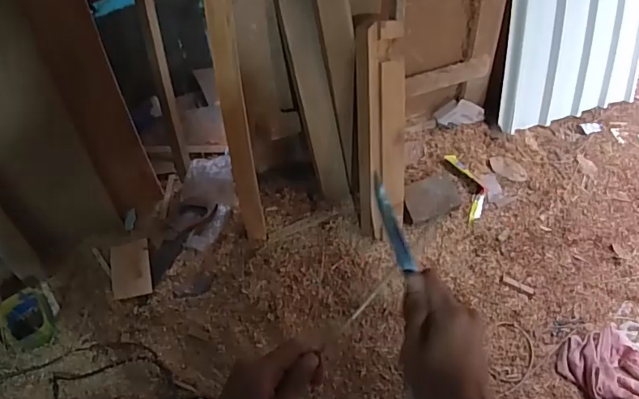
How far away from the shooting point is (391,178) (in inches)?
48.49

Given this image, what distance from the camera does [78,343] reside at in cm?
107.5

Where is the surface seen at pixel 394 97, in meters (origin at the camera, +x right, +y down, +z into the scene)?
(0.177, -0.244, 1.159)

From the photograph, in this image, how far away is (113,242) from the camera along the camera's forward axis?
1273 mm

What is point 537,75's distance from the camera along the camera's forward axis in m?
1.479

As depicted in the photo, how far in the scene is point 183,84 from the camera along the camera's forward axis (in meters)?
1.593

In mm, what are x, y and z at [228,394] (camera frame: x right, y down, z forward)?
(-66, 140, 335)

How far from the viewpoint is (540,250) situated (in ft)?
4.294

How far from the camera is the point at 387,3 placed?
1.151m

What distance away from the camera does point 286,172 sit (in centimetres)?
140.8

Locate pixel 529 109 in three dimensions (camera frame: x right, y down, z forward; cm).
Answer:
(70.0, -31.0, 154.9)

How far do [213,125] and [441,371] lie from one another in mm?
1275

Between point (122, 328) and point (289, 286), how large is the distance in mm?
431

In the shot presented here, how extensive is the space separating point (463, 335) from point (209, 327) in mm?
928

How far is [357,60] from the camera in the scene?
3.694 ft
